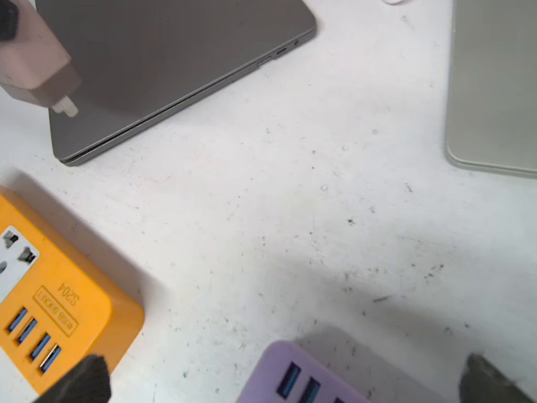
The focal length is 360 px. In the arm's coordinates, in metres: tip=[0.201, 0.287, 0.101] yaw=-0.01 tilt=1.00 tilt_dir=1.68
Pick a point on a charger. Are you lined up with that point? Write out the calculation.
Charger: pixel (53, 310)
Spot straight below the gripper: (306, 381)
Error right in the image ≈ -0.128 m
Error up in the image ≈ 0.030 m
Image right, in the arm's axes = (cos(yaw), sin(yaw)) = (cos(-0.01), sin(-0.01)) = (1.000, -0.010)
Image up, in the arm's axes = (-sin(yaw), cos(yaw)) = (0.010, 1.000)
Move = error right * image right + error up * image up = -0.128 * (1.000, -0.010) + 0.030 * (0.010, 1.000) = (-0.128, 0.031) m
New position = tip + move = (0.201, 0.287) + (-0.128, 0.031) = (0.073, 0.318) m
Distance to move = sqrt((-0.128)^2 + 0.031^2) = 0.132 m
Lined up (within 0.02 m)? 0.132 >= 0.02, so no
